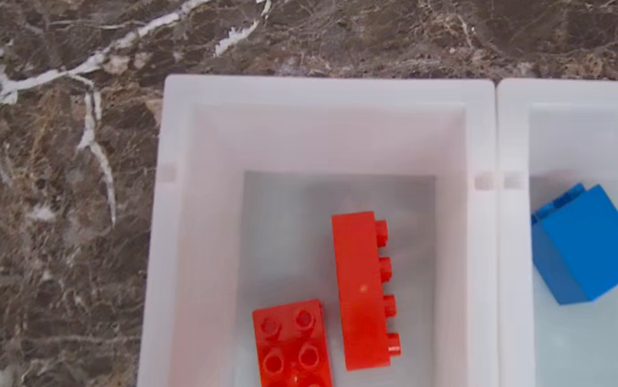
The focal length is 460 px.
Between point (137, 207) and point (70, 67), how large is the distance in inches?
3.40

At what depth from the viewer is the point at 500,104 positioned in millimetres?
163

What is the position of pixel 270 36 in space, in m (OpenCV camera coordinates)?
(-0.020, -0.079, 0.272)

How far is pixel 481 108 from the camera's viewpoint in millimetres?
163

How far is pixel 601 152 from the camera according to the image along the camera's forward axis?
189 millimetres

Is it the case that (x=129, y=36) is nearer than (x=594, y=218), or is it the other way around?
(x=594, y=218)

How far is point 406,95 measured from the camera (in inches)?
6.63

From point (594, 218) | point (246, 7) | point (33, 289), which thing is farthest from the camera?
point (246, 7)

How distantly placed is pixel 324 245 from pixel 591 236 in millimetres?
124

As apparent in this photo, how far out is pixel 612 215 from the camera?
18.9 centimetres

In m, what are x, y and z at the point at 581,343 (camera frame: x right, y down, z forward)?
(0.133, 0.068, 0.207)

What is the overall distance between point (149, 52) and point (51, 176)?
0.270 feet

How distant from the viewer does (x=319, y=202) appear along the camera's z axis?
24.3 centimetres

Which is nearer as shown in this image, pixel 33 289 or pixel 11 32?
pixel 33 289

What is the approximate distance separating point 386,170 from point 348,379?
0.322ft

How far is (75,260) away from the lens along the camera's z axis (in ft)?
0.837

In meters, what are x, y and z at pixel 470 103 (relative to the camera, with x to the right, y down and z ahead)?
(0.058, -0.029, 0.164)

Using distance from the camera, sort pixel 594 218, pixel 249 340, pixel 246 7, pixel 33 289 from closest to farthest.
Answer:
pixel 594 218, pixel 249 340, pixel 33 289, pixel 246 7

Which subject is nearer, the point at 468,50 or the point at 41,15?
the point at 468,50

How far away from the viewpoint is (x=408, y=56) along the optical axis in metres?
0.259

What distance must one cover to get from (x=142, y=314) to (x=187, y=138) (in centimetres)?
10.9

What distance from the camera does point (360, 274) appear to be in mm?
200

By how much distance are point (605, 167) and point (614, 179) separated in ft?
0.064
